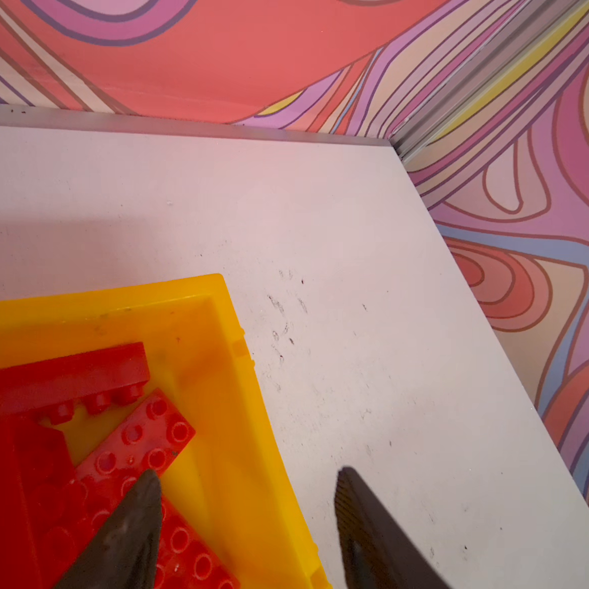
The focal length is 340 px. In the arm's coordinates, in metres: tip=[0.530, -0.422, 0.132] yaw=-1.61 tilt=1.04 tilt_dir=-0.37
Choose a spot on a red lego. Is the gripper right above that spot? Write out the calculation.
Red lego: at (96, 379)
Where the gripper would land: (143, 493)
Gap right in the image ~ -0.037 m
Gap up in the image ~ 0.045 m
Image right, in the arm's axes = (cos(yaw), sin(yaw)) = (cos(-1.61), sin(-1.61)) = (-0.039, -0.999)
Image up, in the arm's axes = (-sin(yaw), cos(yaw)) = (0.999, -0.039)
Move = gap right * image right + gap up * image up = -0.037 * (-0.039, -0.999) + 0.045 * (0.999, -0.039) = (0.046, 0.035) m
Target = tip + move = (0.530, -0.422) + (0.046, 0.035) = (0.576, -0.387) m
Distance to move = sqrt(0.046**2 + 0.035**2) = 0.058 m
Lined up (within 0.02 m)? 0.058 >= 0.02, so no
